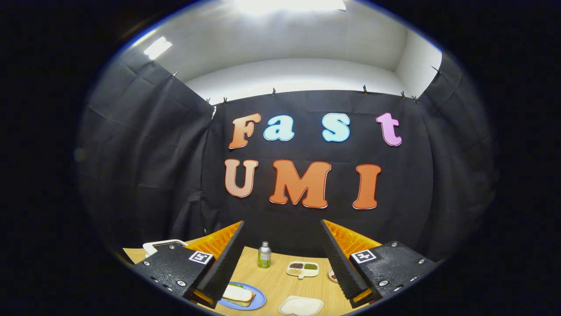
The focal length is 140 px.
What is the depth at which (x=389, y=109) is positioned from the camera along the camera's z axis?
86.7cm

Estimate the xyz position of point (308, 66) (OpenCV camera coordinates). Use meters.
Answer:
(0.375, -1.769, 1.752)

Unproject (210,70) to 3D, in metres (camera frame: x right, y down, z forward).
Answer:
(-1.563, -2.263, 2.091)

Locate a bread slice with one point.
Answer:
[239,292]

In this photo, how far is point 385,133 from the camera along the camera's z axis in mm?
832

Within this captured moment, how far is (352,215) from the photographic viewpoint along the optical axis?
29.65 inches

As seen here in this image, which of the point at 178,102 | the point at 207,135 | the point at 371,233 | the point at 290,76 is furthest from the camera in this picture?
the point at 290,76

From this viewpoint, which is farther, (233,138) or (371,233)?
(233,138)

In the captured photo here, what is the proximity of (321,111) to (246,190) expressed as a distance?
897 millimetres

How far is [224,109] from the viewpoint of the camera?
1.42 m

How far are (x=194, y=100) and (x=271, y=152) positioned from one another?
1139 mm

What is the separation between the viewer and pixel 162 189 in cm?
79.8

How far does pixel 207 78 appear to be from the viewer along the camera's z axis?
222.5 cm

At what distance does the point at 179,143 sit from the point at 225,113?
64.1 cm

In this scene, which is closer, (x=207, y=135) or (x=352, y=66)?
(x=207, y=135)

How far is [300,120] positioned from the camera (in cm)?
105.4

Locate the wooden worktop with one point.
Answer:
[280,281]

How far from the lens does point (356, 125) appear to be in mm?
912

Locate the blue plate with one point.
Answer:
(258,300)

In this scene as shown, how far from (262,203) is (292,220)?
0.790 feet
